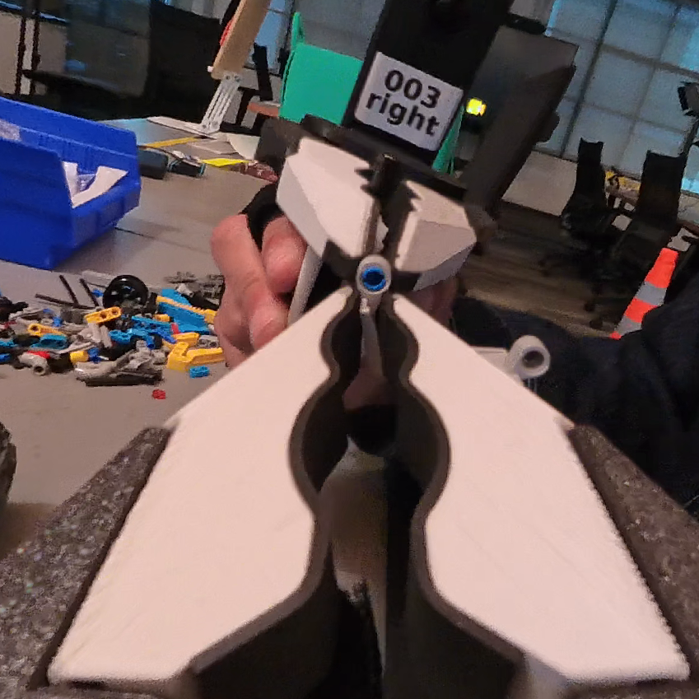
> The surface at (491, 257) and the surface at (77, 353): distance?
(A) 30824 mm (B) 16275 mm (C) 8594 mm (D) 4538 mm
D
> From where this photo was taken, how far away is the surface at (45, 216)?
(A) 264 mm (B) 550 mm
B
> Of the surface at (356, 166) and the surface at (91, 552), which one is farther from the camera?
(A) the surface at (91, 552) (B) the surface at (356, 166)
B
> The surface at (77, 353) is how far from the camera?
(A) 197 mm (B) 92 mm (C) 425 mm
C
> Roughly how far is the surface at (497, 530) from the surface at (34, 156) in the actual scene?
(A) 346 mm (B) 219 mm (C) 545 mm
C
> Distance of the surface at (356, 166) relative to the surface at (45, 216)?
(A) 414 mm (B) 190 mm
A
